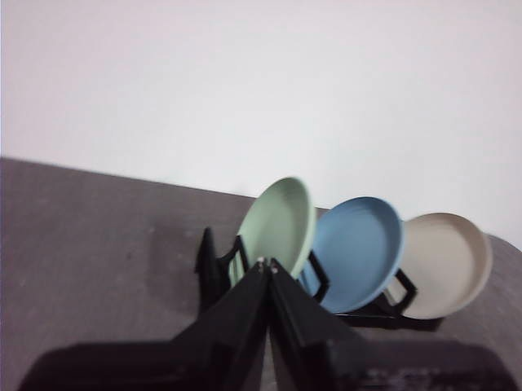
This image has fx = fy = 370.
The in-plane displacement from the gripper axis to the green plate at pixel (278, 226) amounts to 0.017m to the right and 0.158m down.
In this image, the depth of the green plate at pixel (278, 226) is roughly 0.538m.
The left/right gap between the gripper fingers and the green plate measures 0.017m to the right.
